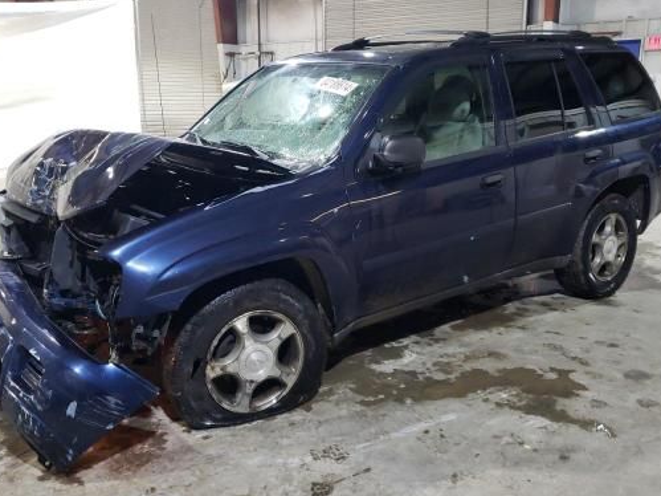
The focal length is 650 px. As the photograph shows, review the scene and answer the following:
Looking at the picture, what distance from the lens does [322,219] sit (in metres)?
2.79

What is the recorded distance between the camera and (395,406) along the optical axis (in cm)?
300

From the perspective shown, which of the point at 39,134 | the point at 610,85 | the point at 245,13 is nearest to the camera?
the point at 610,85

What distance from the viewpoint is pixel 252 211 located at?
8.59ft

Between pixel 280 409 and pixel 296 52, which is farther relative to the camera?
pixel 296 52

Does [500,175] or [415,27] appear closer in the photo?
[500,175]

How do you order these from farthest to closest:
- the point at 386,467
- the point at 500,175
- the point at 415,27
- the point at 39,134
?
the point at 415,27 > the point at 39,134 > the point at 500,175 > the point at 386,467

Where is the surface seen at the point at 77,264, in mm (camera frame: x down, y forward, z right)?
(70, 2721, -1073)

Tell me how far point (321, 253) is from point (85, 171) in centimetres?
105

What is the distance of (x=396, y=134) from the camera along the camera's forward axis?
3051 mm

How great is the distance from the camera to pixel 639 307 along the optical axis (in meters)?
4.36

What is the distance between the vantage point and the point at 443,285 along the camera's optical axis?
134 inches

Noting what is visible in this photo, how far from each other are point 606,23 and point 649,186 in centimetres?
641

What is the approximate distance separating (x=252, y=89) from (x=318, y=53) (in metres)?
0.44

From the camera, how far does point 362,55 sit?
3.43 meters

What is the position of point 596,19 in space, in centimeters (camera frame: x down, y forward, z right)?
(-342, 1000, 397)

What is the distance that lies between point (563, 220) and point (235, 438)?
92.5 inches

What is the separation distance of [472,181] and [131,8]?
6.06 m

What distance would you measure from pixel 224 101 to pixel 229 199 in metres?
1.53

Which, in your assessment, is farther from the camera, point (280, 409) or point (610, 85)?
point (610, 85)

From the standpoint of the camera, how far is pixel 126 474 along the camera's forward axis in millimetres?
2452

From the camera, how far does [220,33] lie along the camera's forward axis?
12500 millimetres

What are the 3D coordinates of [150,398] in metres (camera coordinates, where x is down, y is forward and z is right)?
(0.56, 2.40, -0.67)
